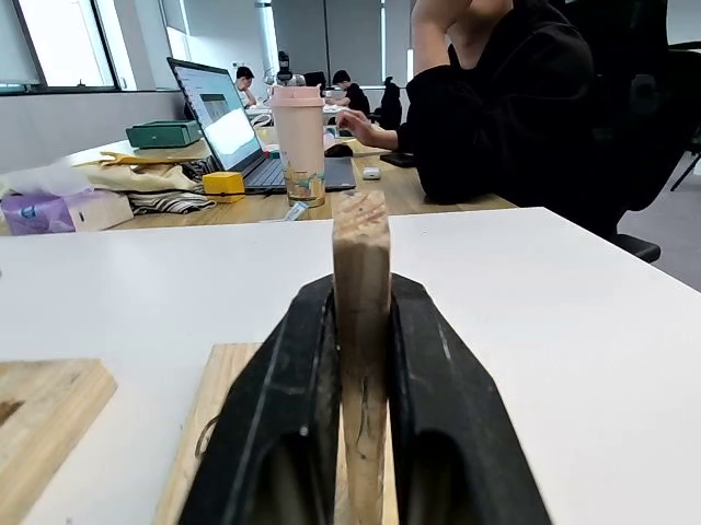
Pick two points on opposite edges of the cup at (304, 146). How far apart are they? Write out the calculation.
True span ≈ 6.7 cm
Edge pixels: (280, 147), (323, 146)
Apparent span = √((323 − 280)² + (147 − 146)²) = 43 px
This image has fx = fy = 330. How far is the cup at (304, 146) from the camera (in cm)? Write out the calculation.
Depth = focal length × true span ÷ apparent span = 330 × 6.7 ÷ 43 = 51.4 cm
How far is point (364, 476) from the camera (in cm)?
9.8
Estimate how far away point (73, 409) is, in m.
0.16
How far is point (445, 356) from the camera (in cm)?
6.3
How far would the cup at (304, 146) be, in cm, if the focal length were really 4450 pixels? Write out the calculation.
Depth = focal length × true span ÷ apparent span = 4450 × 6.7 ÷ 43 = 693.4 cm
